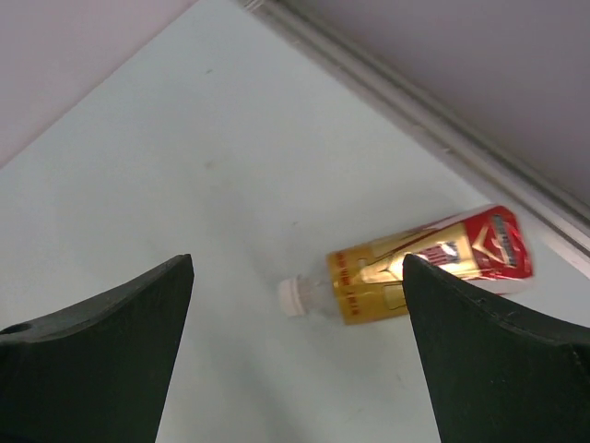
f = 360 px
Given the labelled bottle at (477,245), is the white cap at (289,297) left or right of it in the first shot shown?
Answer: Left.
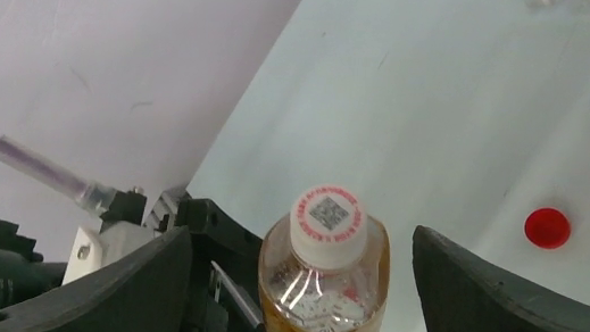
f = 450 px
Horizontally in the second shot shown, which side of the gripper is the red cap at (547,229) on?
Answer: Right.
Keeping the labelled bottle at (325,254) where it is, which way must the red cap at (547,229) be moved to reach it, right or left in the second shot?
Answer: Left.
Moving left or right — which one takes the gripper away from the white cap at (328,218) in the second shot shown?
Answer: Left.
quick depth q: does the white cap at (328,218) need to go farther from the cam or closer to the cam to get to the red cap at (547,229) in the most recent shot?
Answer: Farther.
